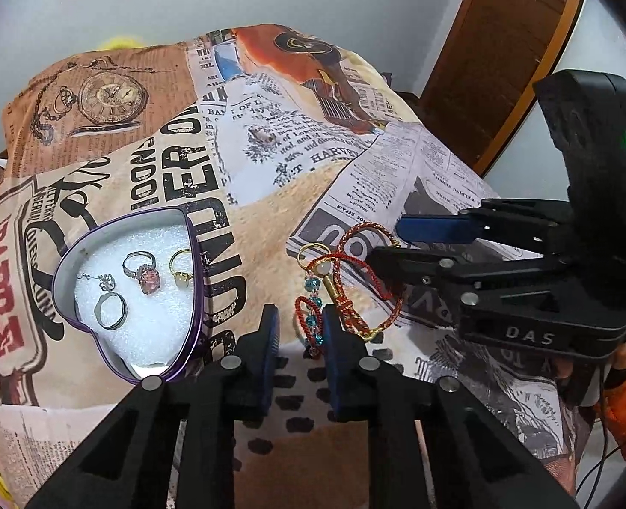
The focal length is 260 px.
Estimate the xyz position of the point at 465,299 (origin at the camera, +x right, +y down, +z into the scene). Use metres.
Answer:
(0.056, 0.017, 0.084)

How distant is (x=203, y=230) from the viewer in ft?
0.558

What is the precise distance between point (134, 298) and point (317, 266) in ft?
0.335

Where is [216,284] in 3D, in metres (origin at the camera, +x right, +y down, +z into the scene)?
(-0.059, 0.018, 0.154)

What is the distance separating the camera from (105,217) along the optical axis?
0.147 metres

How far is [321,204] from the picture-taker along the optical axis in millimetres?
162

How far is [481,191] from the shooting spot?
0.265 meters

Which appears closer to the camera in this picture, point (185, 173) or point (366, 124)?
point (185, 173)

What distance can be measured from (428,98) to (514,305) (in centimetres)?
218.5

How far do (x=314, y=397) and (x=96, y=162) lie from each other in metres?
0.319

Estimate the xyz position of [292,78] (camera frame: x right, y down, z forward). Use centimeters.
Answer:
(-3.7, -33.1, 41.6)

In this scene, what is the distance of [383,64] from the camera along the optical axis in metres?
1.446

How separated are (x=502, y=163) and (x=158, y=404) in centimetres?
133.5

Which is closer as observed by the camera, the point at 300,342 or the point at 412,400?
the point at 412,400

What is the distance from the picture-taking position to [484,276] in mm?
91

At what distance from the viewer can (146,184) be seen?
169mm

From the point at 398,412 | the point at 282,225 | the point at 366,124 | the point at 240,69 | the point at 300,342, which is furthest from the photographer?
the point at 240,69

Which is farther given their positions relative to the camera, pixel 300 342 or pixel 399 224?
pixel 399 224

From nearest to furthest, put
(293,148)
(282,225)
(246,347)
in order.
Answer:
(246,347), (282,225), (293,148)

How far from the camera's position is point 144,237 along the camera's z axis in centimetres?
13.6

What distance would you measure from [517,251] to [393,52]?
6.026 feet

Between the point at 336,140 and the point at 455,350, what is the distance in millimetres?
181

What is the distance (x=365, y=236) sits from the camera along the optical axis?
15.4 centimetres
